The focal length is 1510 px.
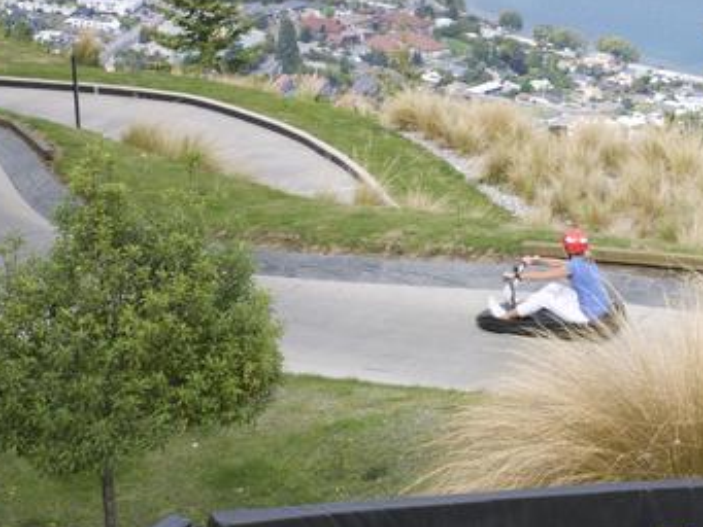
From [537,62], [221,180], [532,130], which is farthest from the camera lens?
[537,62]

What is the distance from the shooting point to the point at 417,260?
1503 cm

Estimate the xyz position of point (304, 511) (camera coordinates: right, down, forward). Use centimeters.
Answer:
(-22, 114, 702)

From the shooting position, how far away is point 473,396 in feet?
34.5

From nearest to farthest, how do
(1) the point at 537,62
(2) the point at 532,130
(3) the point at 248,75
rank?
(2) the point at 532,130 < (3) the point at 248,75 < (1) the point at 537,62

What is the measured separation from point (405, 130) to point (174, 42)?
1378cm

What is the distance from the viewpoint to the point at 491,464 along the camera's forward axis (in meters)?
8.38

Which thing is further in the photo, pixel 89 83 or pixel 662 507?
pixel 89 83

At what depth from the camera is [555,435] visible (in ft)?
27.3

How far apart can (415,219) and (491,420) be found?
7.49 m

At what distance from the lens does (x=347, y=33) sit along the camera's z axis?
44120mm

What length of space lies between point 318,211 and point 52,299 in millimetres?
9134

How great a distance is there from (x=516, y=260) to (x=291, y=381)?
13.3 feet

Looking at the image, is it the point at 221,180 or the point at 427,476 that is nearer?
the point at 427,476

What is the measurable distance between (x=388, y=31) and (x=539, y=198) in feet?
86.6

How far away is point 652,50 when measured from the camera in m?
53.2

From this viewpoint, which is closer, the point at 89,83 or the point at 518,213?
the point at 518,213

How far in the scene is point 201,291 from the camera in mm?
7696

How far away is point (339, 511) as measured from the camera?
704 cm

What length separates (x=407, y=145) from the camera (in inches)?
898

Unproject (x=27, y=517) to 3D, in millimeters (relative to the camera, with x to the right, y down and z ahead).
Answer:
(-1934, 1527, 9286)

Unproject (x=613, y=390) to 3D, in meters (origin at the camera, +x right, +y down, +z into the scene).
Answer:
(1.45, 0.70, 8.32)

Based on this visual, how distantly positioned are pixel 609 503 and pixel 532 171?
13507 mm
